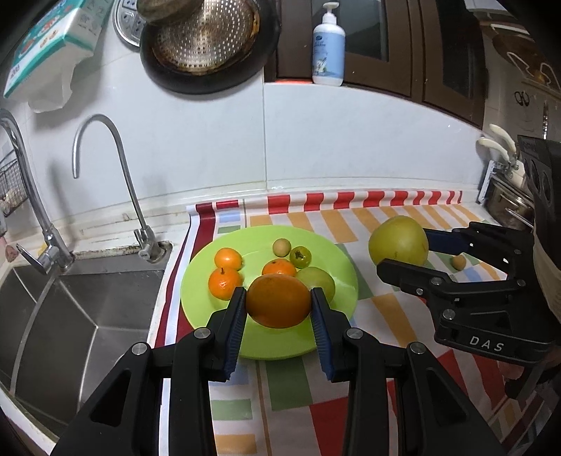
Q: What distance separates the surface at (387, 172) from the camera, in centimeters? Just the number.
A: 42.4
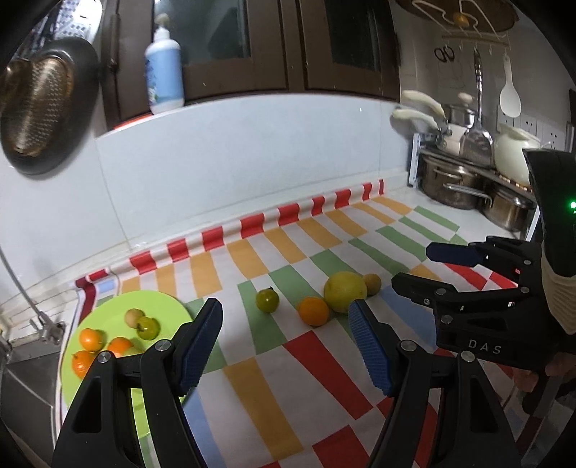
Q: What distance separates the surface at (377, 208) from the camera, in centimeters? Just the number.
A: 46.4
